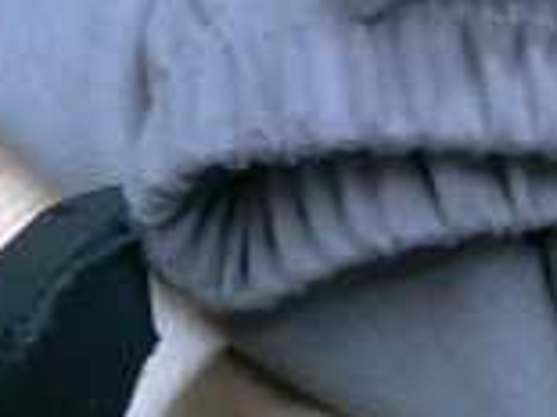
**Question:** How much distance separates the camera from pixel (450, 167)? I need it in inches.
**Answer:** Around 3.5 inches.

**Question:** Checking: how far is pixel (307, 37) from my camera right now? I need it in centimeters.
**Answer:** It's 9.4 centimeters away.

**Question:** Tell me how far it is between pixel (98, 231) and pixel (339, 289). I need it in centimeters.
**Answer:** Roughly 2.9 centimeters in a straight line.

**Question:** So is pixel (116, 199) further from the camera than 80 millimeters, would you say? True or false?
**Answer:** True

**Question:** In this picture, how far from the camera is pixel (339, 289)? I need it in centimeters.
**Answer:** Somewhere near 9.6 centimeters.

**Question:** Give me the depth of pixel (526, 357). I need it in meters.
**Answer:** Around 0.088 meters.

